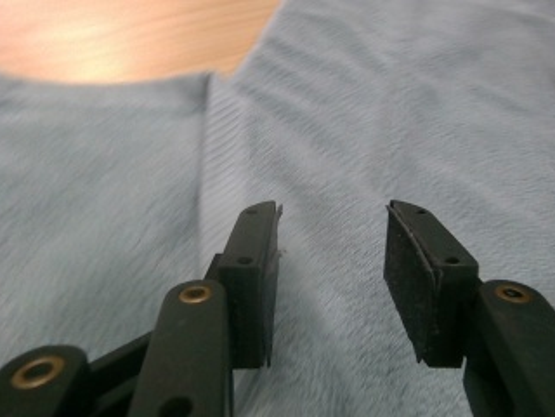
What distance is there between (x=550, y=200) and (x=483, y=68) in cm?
13.5

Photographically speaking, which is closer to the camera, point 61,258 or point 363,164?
point 61,258

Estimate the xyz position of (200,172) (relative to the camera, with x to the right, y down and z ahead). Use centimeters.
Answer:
(-3.6, -1.7, 17.7)

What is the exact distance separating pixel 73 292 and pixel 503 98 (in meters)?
0.308

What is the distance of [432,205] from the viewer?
0.647 ft

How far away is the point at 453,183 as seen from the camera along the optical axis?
21.1 cm

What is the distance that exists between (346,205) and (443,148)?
0.288ft

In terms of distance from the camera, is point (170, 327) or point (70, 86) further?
point (70, 86)

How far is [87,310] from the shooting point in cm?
13.2

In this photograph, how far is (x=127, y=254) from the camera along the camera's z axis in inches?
5.78

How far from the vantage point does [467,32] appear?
334mm

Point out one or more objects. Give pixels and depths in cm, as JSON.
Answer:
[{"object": "towel", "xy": [415, 122], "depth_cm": 23.5}]

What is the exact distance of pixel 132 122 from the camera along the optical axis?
185 millimetres

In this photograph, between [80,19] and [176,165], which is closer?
[176,165]

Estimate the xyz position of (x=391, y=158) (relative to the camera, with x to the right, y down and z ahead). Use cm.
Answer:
(6.4, -2.8, 20.9)

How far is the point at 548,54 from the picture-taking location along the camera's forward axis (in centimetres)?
34.9

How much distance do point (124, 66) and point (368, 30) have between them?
7.39 inches

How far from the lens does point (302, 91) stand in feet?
0.748
